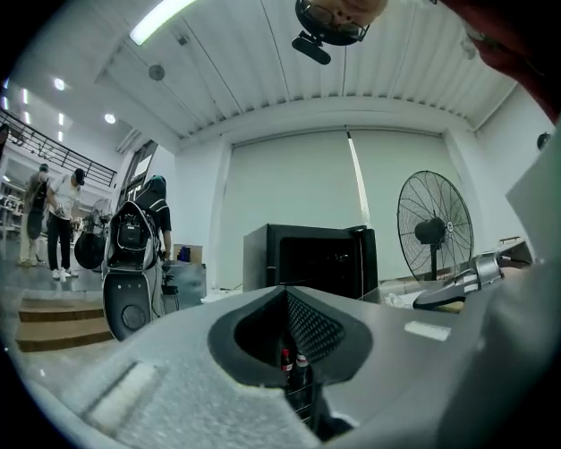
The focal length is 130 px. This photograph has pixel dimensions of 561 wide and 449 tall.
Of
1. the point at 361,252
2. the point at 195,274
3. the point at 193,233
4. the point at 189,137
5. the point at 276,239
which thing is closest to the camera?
the point at 276,239

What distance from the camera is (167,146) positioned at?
1.77 metres

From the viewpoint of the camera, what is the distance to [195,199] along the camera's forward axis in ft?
5.46

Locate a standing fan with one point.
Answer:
(432, 231)

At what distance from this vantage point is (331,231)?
42.4 centimetres

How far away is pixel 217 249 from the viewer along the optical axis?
1.64 metres

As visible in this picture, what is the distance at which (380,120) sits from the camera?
1.35 meters

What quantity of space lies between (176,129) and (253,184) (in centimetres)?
186.3

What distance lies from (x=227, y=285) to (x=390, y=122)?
3195mm

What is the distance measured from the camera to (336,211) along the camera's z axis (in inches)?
56.91

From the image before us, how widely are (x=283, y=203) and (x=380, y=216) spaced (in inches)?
44.88

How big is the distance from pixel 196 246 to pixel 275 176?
1.31 metres

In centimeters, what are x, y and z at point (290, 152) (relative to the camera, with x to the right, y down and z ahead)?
(13.1, -97.2, 168.8)

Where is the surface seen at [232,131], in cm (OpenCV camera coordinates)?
(-72.0, -136.7, 170.5)

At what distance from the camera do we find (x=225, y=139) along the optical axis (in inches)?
71.10

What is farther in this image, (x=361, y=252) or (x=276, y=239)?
(x=361, y=252)

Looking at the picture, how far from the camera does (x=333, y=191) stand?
4.867 feet

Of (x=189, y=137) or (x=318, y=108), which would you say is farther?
(x=189, y=137)
